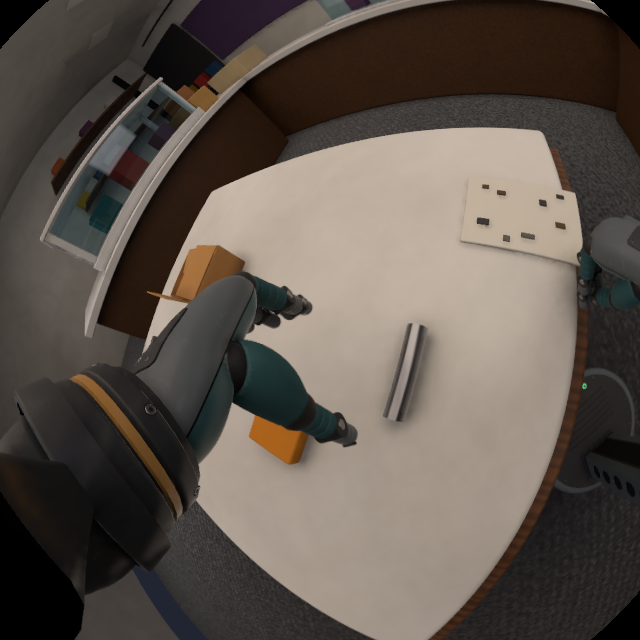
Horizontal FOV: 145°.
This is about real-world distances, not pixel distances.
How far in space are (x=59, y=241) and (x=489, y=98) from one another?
3614 millimetres

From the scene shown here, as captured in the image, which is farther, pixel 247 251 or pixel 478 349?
pixel 247 251

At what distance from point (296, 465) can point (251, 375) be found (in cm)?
29.4

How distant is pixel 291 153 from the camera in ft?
7.83

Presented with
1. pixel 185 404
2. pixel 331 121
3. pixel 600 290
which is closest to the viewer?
pixel 185 404

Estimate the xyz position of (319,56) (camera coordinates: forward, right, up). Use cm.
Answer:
(142.2, -0.5, 243.6)

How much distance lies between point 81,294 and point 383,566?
484.8 centimetres

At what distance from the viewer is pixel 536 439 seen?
176mm

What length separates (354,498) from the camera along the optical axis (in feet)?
0.86

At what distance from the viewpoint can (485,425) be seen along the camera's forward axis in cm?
21.5

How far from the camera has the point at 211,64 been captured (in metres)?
2.29

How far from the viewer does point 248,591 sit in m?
1.03

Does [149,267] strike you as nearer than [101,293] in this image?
No

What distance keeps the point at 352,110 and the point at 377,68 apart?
623 millimetres

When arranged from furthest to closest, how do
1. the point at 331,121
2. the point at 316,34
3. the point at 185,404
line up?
1. the point at 331,121
2. the point at 316,34
3. the point at 185,404

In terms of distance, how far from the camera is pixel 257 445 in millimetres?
368

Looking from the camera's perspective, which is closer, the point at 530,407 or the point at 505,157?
the point at 530,407

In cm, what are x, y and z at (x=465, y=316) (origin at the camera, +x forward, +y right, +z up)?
(26.4, 17.2, 0.4)

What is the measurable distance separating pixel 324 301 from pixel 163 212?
6.682 ft

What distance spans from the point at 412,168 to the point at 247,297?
1.352ft

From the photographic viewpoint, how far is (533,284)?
0.733 ft

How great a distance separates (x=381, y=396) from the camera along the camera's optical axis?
29.2cm

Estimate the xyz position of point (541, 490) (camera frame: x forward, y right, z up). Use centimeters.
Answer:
(16.9, 26.7, -20.6)
